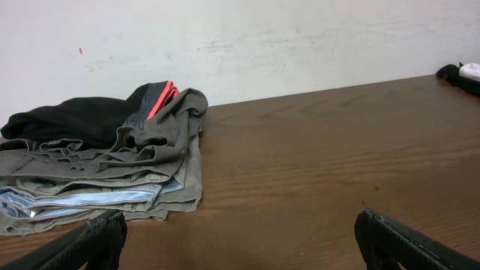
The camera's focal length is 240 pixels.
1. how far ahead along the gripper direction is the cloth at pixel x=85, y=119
0.295 m.
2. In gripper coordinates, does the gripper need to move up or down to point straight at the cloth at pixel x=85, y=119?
Down.
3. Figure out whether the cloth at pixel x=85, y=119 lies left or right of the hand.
Left.
